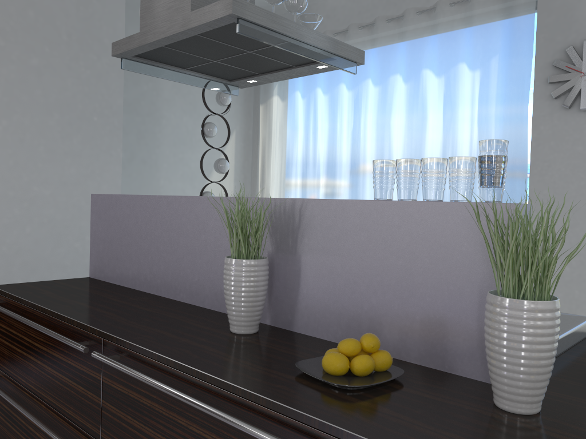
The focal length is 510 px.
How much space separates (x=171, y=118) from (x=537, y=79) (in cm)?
353

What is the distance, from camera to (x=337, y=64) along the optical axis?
2535 millimetres

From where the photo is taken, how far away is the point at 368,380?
119 centimetres

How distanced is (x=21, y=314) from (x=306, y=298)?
126 cm

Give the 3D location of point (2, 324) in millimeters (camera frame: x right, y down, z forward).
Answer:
(-1294, 468, 2260)

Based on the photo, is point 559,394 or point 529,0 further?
point 529,0

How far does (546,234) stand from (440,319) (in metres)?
0.39

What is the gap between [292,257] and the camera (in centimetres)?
170

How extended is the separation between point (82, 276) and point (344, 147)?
110 inches

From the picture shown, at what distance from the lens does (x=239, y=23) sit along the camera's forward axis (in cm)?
206

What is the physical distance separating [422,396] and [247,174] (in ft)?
17.3

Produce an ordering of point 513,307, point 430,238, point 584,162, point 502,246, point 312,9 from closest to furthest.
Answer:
point 513,307 → point 502,246 → point 430,238 → point 584,162 → point 312,9

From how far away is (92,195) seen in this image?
2687 mm

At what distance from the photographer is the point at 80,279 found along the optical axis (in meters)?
2.62

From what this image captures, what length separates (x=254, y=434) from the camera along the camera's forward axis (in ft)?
3.50

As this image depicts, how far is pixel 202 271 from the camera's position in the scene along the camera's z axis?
204 centimetres

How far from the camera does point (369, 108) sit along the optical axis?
504cm

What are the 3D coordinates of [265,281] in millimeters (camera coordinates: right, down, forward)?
(-88, 202, 1650)

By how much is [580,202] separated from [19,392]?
3686 mm

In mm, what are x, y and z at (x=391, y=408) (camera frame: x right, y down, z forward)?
(209, 401, 1074)

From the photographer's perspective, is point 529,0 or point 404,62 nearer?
point 529,0

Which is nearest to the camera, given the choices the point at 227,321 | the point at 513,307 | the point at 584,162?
the point at 513,307

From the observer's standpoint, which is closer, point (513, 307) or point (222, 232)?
point (513, 307)
